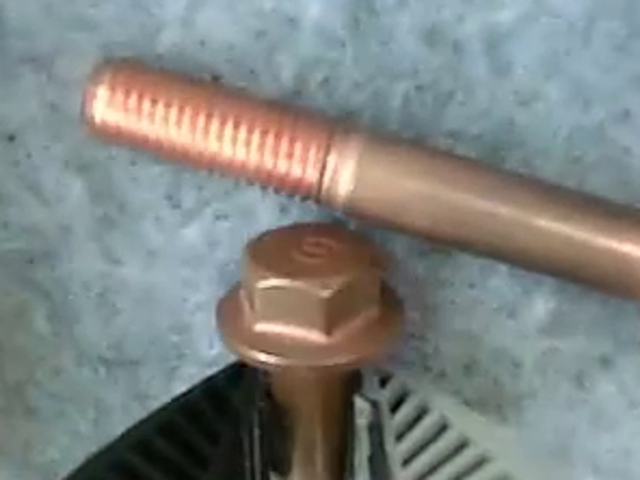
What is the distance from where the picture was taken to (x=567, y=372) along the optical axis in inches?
4.60

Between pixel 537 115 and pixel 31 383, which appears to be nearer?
pixel 537 115

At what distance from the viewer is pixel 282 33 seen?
0.10 m

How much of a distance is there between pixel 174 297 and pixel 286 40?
0.114 ft

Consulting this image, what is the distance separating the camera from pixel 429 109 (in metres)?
0.11

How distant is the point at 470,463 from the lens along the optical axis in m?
0.10

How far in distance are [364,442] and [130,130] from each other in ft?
0.14

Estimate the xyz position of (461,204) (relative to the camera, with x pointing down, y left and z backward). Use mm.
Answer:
(-4, -15, -101)

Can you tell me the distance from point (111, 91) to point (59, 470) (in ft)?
0.18

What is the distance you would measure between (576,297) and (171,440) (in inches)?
1.92

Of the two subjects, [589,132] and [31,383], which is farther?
[31,383]

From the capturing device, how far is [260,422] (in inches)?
4.47

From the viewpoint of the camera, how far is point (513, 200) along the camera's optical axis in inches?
3.97

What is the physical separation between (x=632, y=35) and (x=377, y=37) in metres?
0.03

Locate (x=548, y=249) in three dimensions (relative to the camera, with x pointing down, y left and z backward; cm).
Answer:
(0.1, -2.4, -10.2)

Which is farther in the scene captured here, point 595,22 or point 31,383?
point 31,383

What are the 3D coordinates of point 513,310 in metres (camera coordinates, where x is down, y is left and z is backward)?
(0.008, -0.023, -0.115)

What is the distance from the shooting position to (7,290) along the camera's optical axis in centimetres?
12.2

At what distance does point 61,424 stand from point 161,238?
0.03m

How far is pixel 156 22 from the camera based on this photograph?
0.11 meters

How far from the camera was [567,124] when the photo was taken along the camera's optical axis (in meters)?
0.10
